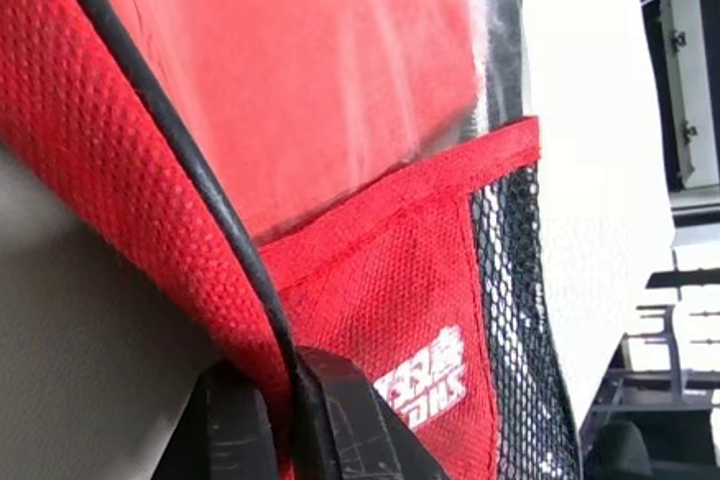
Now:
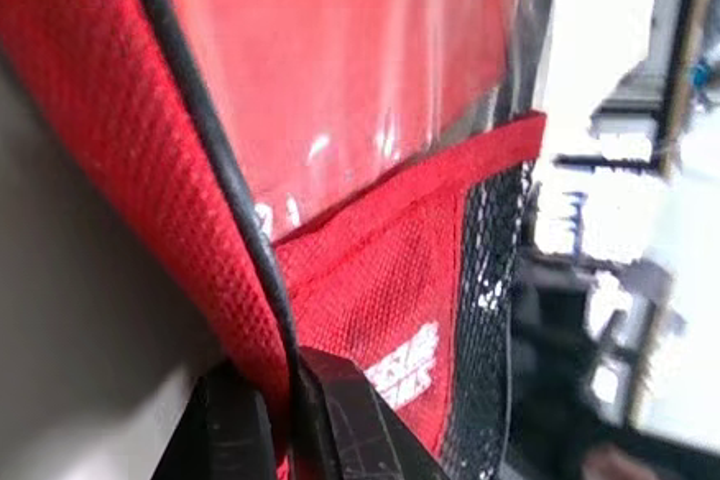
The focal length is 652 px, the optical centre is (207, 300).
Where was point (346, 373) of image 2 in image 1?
on the gripper
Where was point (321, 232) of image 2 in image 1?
moved
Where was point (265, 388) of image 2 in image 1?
on the gripper
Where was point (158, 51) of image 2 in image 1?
moved
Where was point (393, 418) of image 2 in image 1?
on the gripper
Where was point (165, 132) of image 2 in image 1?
moved
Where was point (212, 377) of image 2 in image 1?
on the gripper
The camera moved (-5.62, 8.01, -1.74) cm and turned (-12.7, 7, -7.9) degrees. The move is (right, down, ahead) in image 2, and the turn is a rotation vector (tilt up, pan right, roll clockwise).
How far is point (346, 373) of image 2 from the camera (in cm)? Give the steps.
Same point in image 1: it moves with the camera, so can't triangulate
Depth by eye ~ 8.1 cm
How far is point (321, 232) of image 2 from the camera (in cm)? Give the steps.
Same point in image 1: it moved, so can't triangulate
Depth by eye ~ 11.1 cm
